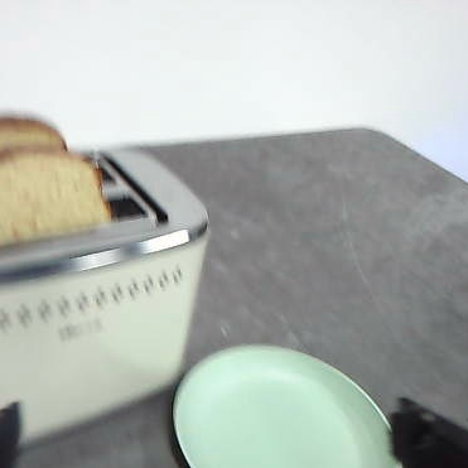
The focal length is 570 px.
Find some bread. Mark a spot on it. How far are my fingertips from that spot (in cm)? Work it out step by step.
Where the fingertips would meet: pixel (209, 419), depth ≈ 13.3 cm
Bread: pixel (25, 194), depth ≈ 38.4 cm
Ahead = object depth - fingertip depth = 38.4 - 13.3 = 25.1 cm
Right of the fingertips ≈ -12.3 cm
Down from the fingertips ≈ -10.0 cm
Distance = √(ahead² + right² + down²) = √(25.1² + (-12.3)² + (-10.0)²) = 29.7 cm
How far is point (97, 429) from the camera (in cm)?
49.5
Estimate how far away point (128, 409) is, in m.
0.518
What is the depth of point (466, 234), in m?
0.924
